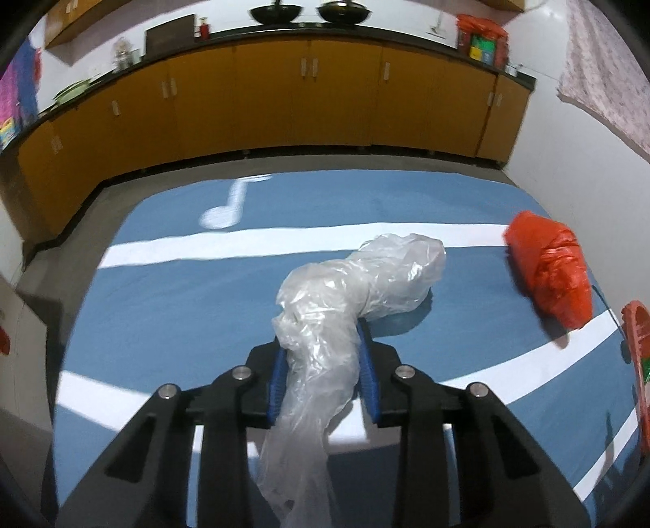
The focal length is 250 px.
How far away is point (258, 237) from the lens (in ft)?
0.62

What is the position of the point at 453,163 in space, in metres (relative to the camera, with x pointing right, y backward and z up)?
(0.884, -1.442, 0.688)

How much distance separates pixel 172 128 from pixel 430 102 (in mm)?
1486

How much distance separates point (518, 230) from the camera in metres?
0.17

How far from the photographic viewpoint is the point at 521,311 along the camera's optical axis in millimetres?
148

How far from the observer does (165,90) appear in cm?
88.0

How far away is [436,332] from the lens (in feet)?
0.46

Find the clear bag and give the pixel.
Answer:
[354,284]

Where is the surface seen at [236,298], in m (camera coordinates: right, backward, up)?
(-0.056, -0.152, -0.022)

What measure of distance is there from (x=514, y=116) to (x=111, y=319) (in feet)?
6.87

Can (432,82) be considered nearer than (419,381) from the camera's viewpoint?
No

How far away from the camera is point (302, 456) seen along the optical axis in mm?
69

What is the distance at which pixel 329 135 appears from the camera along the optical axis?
50.54 inches

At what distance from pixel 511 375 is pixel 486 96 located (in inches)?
68.03

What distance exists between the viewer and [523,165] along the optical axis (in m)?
1.28

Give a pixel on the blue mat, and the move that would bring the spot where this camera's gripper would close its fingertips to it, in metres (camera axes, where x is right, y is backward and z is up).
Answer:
[163, 293], offset (-0.114, -0.020, 0.014)

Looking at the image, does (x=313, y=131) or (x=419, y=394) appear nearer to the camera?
(x=419, y=394)

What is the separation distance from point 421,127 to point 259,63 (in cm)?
99.0

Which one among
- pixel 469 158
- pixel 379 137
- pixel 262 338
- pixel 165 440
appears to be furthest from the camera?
pixel 469 158
